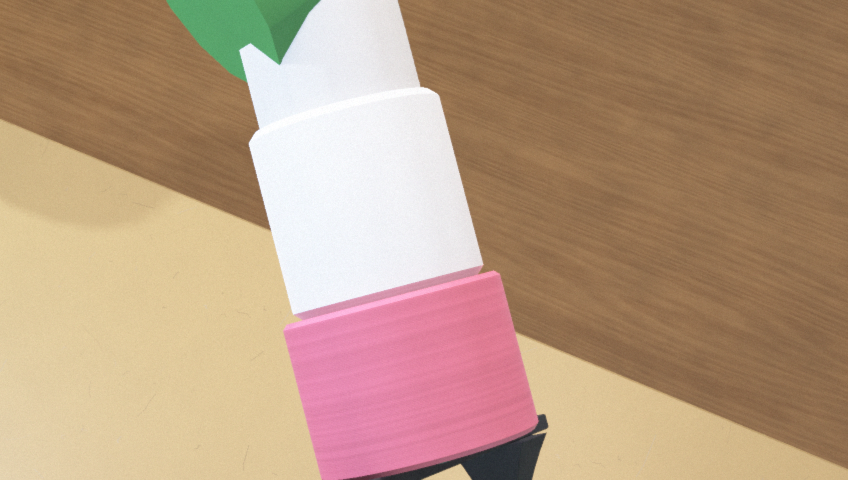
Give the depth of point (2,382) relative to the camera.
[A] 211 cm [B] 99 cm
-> B
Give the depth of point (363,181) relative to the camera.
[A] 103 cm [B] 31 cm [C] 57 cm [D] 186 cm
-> C
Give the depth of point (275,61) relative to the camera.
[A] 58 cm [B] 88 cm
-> A
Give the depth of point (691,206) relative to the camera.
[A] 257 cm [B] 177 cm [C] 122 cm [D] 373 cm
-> B
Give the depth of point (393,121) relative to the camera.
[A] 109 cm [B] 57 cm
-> B
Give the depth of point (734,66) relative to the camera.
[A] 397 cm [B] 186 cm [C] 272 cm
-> B
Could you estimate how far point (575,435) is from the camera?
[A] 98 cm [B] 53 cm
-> A
